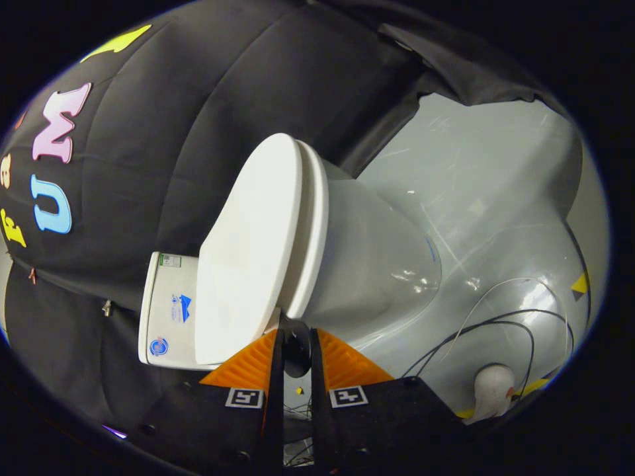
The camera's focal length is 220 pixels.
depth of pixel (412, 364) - 0.392 metres
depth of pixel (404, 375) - 0.389 metres
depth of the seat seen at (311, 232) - 0.162 metres
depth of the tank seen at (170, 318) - 0.376 metres
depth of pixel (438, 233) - 0.470 metres
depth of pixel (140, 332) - 0.311 metres
